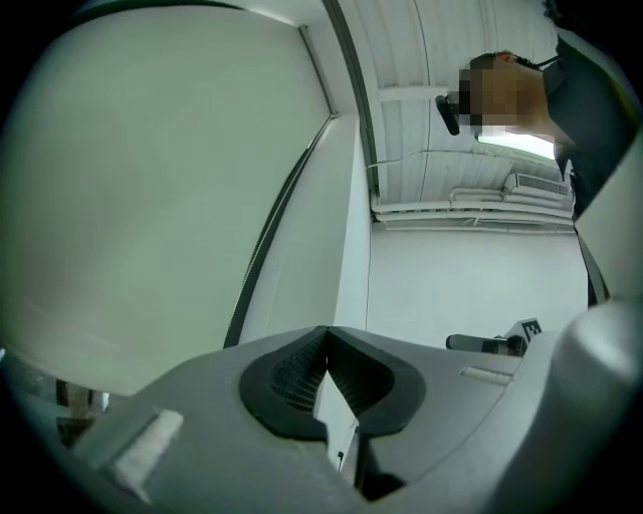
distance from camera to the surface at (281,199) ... 50.8 centimetres
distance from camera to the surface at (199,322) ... 25.9 centimetres
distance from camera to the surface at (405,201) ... 188.8 centimetres
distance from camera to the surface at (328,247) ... 37.7 centimetres
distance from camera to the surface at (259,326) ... 33.0 centimetres
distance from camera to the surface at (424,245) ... 177.9 centimetres
